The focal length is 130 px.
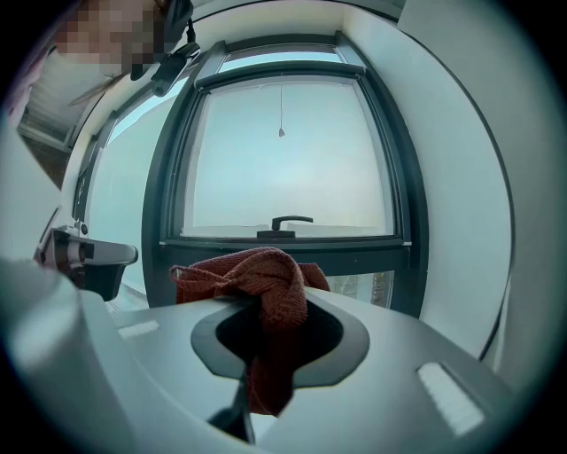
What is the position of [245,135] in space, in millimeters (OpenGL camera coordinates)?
(-150, 348, -474)

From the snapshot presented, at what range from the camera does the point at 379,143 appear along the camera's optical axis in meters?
0.388

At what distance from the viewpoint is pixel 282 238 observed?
1.250ft

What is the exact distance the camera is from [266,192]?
1.469 feet

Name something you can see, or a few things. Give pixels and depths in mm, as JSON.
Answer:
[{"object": "black handle", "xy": [276, 223], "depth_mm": 402}]

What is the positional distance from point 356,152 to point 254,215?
1.453 feet

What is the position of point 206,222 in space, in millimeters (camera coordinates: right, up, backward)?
(-284, -1, -461)

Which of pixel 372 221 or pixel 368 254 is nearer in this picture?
pixel 368 254

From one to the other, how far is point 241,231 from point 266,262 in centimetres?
38.1

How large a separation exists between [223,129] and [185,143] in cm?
17.2

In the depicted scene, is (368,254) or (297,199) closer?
(368,254)

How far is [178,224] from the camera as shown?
0.439 metres

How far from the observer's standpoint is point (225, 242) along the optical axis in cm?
37.8

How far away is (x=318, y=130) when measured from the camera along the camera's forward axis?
1.481ft

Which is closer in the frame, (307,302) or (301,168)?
(307,302)

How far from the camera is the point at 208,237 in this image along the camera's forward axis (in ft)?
1.340

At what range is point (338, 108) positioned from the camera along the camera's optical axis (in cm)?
45.3

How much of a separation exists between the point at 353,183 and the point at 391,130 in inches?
9.80
